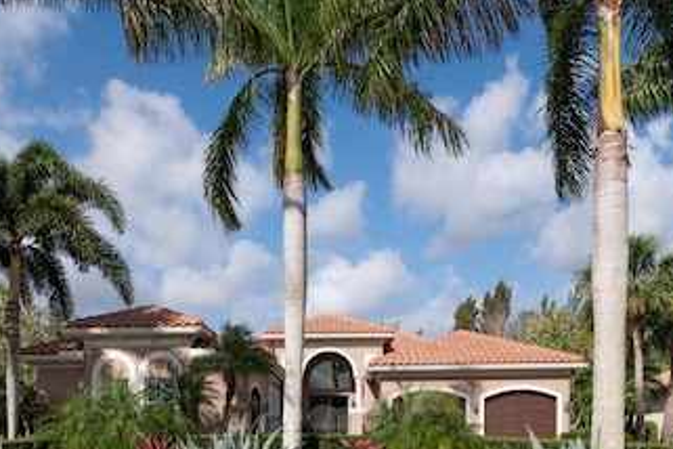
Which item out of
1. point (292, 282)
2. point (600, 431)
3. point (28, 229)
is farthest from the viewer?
point (28, 229)

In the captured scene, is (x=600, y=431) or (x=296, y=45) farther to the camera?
(x=296, y=45)

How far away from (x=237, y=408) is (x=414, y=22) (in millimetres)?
16042

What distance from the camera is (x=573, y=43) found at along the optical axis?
47.1ft

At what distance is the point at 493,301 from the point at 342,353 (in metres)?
51.2

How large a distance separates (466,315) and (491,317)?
380 cm

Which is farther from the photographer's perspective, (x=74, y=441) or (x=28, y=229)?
(x=28, y=229)

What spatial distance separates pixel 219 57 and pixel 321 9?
2.55 metres

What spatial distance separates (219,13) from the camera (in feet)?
41.8

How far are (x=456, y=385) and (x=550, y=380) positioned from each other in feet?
9.40

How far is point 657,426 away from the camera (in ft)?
131

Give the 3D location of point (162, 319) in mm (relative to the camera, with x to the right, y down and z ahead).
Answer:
(-5427, 2968, 25310)

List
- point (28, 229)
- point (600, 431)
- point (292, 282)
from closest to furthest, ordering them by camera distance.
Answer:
point (600, 431) < point (292, 282) < point (28, 229)

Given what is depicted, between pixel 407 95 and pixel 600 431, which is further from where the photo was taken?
pixel 407 95

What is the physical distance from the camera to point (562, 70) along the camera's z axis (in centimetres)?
1459

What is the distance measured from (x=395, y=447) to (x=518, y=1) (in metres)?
7.69

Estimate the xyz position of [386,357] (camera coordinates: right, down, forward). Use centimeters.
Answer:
(163, 437, 2699)

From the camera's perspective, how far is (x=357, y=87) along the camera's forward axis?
50.8 ft

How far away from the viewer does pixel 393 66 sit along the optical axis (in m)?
13.6

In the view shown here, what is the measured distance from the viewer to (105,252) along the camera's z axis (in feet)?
80.1

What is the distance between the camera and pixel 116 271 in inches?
971

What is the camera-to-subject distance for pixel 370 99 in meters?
14.5

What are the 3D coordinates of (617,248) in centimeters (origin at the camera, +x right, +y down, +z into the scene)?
(393, 34, 1172)
